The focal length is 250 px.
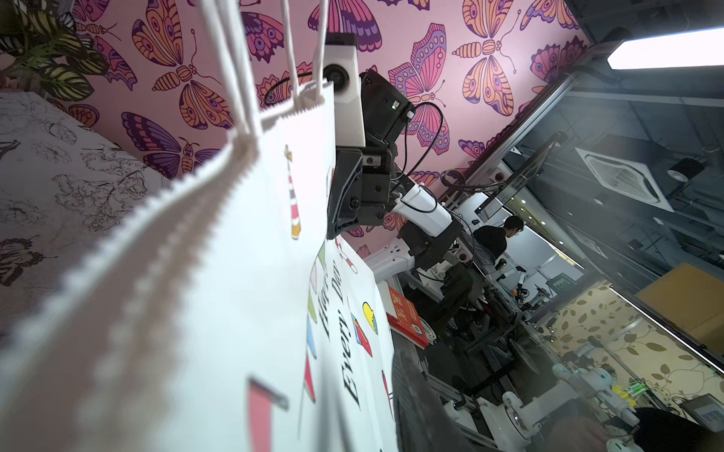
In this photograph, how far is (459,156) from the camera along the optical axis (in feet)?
2.397

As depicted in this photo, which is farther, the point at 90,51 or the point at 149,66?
the point at 149,66

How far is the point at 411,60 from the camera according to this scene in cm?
62.6

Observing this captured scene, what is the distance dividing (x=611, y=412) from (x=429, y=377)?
0.443 meters

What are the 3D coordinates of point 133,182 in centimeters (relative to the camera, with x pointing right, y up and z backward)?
(-50.1, 8.4, -58.9)

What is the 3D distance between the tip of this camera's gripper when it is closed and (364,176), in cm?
15.7

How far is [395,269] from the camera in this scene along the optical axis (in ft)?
1.774

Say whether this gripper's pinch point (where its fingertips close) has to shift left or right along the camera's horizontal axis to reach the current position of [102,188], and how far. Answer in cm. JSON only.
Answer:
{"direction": "left", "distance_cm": 51.2}

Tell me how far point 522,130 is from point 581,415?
738mm

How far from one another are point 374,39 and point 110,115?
2.230ft

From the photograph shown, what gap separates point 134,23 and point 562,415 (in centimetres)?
144.6

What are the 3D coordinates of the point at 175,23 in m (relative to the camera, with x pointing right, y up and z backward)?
(-0.389, 0.416, -0.568)

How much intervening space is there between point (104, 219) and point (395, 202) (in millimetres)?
544

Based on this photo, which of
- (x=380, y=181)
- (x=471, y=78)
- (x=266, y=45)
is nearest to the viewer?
(x=380, y=181)

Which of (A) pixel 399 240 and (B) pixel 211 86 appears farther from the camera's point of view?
(B) pixel 211 86

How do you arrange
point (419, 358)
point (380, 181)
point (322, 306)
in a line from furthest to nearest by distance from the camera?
point (419, 358)
point (380, 181)
point (322, 306)

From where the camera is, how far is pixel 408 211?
1.397 ft

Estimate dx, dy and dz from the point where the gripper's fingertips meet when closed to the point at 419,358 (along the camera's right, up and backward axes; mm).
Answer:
(234, -383, -759)

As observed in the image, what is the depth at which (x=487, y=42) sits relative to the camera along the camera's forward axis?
2.027 ft

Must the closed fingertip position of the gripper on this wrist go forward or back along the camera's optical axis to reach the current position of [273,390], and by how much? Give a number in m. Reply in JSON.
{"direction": "back", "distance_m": 0.035}

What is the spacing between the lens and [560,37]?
2.026ft

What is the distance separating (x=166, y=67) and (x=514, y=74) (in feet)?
2.807

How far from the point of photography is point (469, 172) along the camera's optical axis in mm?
742

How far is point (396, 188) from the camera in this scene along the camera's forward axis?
0.375 meters

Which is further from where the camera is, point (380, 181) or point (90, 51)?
point (90, 51)

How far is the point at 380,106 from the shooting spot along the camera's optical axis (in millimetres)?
280

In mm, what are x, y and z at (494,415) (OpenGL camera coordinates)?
(456, -575, -803)
